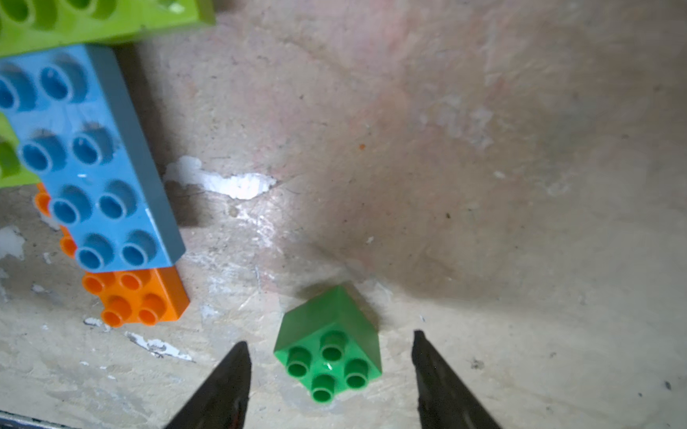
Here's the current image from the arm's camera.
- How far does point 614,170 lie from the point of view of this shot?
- Point 614,170 sits 9.3 centimeters from the camera.
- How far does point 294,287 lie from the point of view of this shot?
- Point 294,287 sits 11.6 centimeters from the camera.
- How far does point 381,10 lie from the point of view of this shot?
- Point 381,10 sits 7.5 centimeters from the camera.
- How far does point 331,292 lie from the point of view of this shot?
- Point 331,292 sits 11.4 centimeters from the camera.
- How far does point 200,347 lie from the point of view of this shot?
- Point 200,347 sits 13.3 centimeters from the camera.
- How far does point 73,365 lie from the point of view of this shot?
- Point 73,365 sits 14.2 centimeters from the camera.
